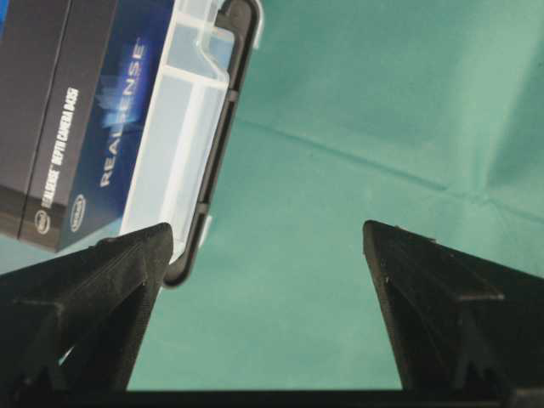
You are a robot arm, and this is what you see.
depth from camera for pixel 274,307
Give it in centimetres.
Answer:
Approximately 40.0 cm.
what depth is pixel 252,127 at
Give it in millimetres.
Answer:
Close to 376 mm.
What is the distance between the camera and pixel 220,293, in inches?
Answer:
About 15.9 in.
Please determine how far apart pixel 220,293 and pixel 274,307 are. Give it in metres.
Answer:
approx 0.041 m
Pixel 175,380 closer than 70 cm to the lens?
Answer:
yes
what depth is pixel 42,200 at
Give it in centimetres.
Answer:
Approximately 27.6 cm.
